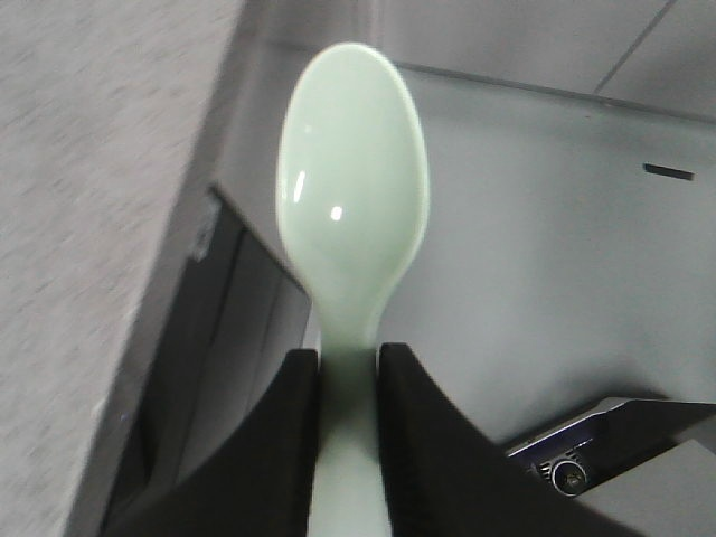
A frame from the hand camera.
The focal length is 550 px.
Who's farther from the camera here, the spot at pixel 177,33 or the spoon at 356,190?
spot at pixel 177,33
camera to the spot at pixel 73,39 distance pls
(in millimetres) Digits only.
311
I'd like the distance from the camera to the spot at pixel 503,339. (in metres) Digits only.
1.024
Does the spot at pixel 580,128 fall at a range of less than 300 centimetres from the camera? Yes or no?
Yes.
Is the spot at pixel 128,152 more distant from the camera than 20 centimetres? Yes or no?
Yes.
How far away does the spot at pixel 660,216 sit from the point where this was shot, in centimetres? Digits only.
115.0
